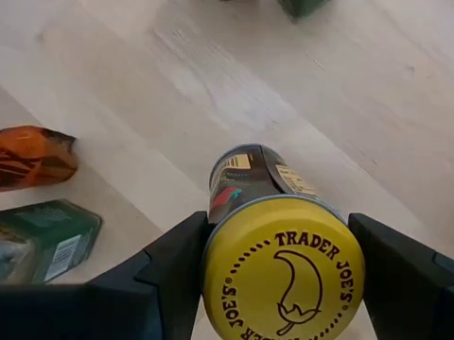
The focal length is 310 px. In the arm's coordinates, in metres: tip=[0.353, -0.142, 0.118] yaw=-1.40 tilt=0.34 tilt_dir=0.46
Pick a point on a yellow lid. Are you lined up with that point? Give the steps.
Yellow lid: at (283, 275)
Where the gripper would land: (280, 222)
Gap right in the image ≈ 0.002 m
Gap up in the image ≈ -0.007 m
Image right, in the arm's axes = (cos(yaw), sin(yaw)) = (cos(-1.40), sin(-1.40)) = (0.170, -0.985)
Image up, in the arm's axes = (-sin(yaw), cos(yaw)) = (0.985, 0.170)
Move = gap right * image right + gap up * image up = 0.002 * (0.170, -0.985) + (-0.007) * (0.985, 0.170) = (-0.007, -0.003) m
Target = tip + move = (0.353, -0.142) + (-0.007, -0.003) = (0.346, -0.145) m
Length of the move = sqrt((-0.007)^2 + (-0.003)^2) = 0.008 m
Lined up (within 0.02 m)? 0.008 < 0.02, so yes
